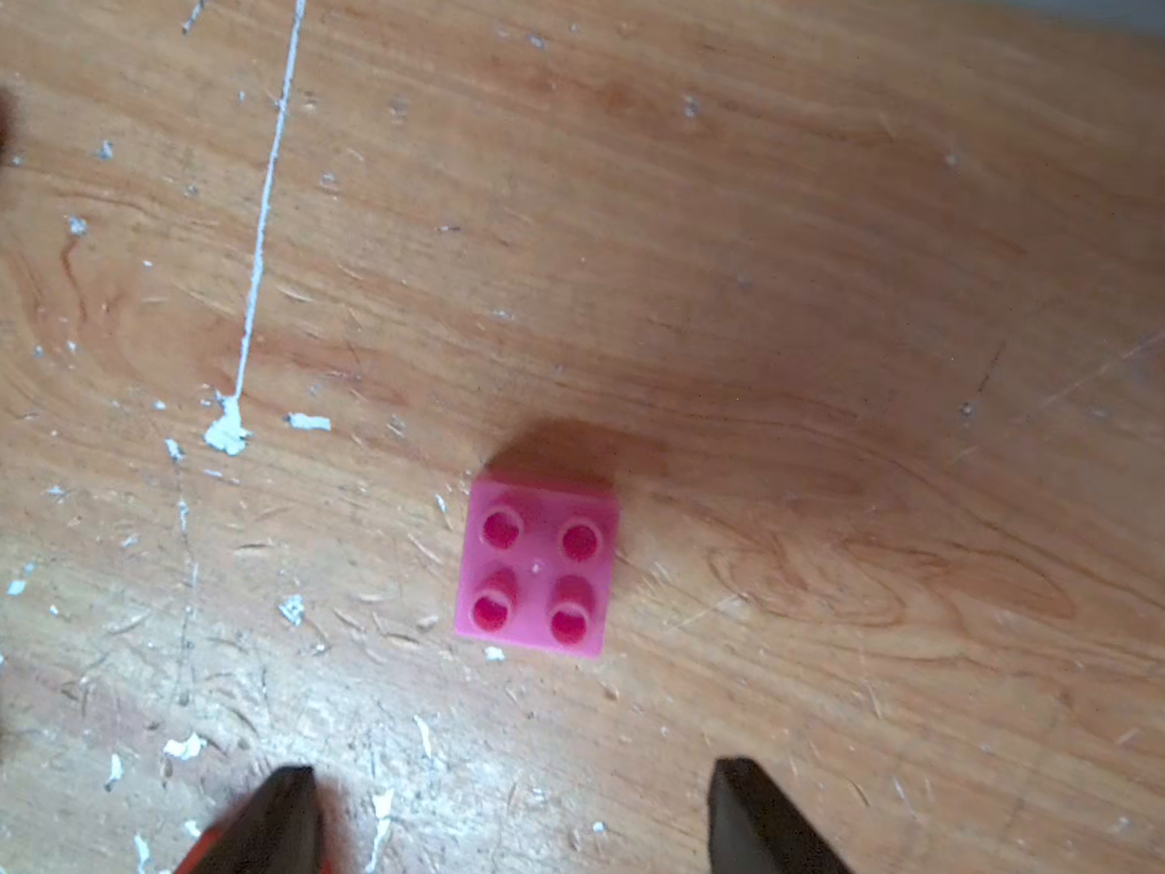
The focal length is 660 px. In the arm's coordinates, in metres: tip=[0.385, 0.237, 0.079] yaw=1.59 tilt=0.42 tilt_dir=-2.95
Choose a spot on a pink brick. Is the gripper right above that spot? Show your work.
Pink brick: at (544, 532)
Going straight down, the gripper lands at: (539, 633)
Offset right in the picture ≈ 0.002 m
Offset up in the picture ≈ 0.027 m
Picture right, in the arm's axes = (cos(yaw), sin(yaw)) = (cos(1.59), sin(1.59)) = (-0.019, 1.000)
Picture up, in the arm's axes = (-sin(yaw), cos(yaw)) = (-1.000, -0.019)
Move = offset right · picture right + offset up · picture up = 0.002 · (-0.019, 1.000) + 0.027 · (-1.000, -0.019) = (-0.027, 0.001) m
Goal = tip + move = (0.385, 0.237) + (-0.027, 0.001) = (0.358, 0.238) m
Length of the move = √((-0.027)² + 0.001²) = 0.027 m
Lined up (within 0.02 m)? 0.027 ≥ 0.02, so no
